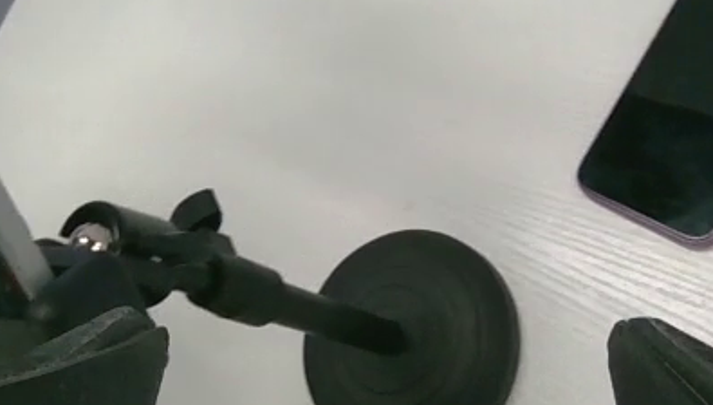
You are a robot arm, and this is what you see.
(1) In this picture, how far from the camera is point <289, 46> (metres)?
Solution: 0.488 metres.
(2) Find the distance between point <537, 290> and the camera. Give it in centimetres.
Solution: 35.4 centimetres.
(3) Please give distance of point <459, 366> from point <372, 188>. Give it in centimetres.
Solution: 11.5 centimetres.
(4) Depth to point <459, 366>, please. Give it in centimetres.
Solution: 34.9 centimetres.
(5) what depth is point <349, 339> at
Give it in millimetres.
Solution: 330 millimetres.
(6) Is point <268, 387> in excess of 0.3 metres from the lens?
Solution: Yes.
